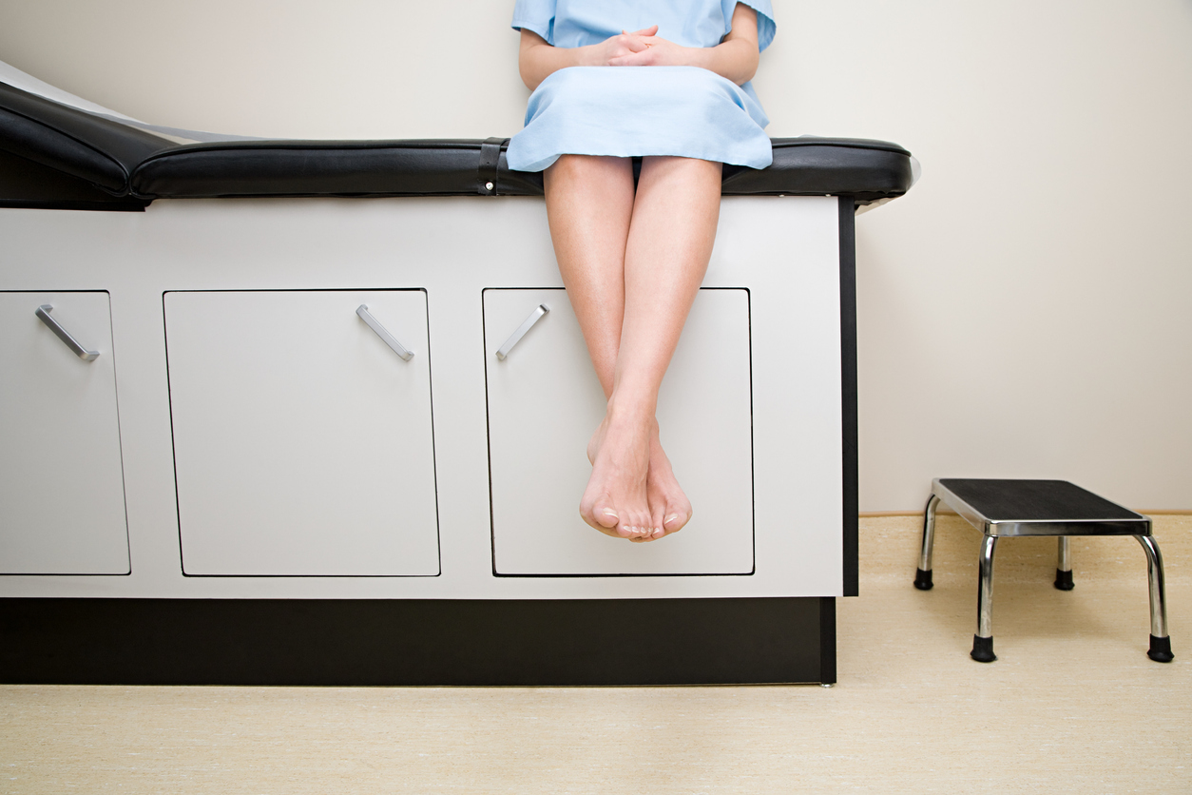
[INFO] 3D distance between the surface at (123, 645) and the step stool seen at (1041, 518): 141.7 centimeters
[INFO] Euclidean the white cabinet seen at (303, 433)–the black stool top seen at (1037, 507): 116.8 centimeters
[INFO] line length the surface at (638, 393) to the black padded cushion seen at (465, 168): 38.5 centimeters
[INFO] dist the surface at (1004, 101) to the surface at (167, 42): 166.1 centimeters
